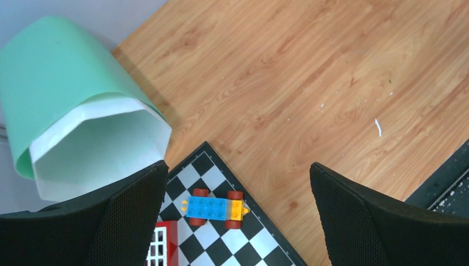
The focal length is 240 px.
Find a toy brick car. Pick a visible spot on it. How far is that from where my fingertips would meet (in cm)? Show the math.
Where the fingertips would meet: pixel (237, 165), depth ≈ 14.9 cm
Toy brick car: pixel (206, 208), depth ≈ 36.6 cm
Forward = object depth - fingertip depth = 36.6 - 14.9 = 21.7 cm
Right of the fingertips ≈ -5.0 cm
Down from the fingertips ≈ 9.3 cm
Distance = √(forward² + right² + down²) = √(21.7² + (-5.0)² + 9.3²) = 24.1 cm
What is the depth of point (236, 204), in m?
0.40
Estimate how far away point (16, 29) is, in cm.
46.9
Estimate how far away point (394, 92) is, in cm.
44.0
